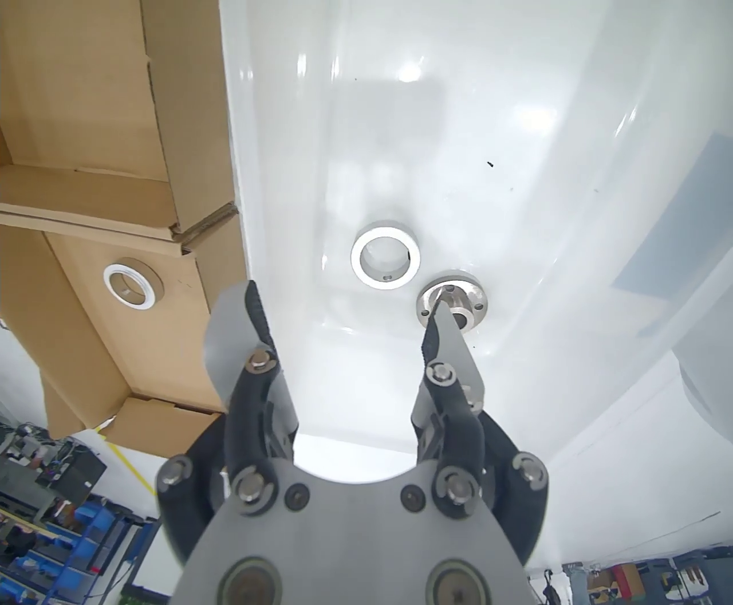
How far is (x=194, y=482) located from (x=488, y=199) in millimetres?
203

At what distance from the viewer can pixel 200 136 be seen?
14.5 centimetres

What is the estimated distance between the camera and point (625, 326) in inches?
8.88

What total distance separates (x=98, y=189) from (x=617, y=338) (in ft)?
1.407

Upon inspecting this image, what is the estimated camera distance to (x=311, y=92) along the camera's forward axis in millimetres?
154

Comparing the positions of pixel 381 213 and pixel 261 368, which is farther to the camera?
pixel 381 213

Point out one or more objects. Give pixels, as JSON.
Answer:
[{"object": "flanged hub", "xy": [452, 300]}, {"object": "boxed ring", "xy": [129, 286]}, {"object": "loose ring", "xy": [385, 255]}]

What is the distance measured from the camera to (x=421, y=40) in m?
0.134

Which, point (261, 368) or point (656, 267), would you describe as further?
point (656, 267)

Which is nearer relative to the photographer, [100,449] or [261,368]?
[261,368]

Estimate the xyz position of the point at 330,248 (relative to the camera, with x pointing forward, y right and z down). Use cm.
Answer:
(21.1, -2.0, -4.4)

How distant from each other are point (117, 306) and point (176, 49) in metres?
0.267

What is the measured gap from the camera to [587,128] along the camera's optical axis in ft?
0.483

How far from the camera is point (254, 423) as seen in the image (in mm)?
72

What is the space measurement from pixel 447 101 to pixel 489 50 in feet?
0.099

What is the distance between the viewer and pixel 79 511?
355.2 cm

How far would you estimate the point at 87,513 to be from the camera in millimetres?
3611

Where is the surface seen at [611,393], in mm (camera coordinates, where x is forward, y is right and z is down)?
(288, 283, 97)
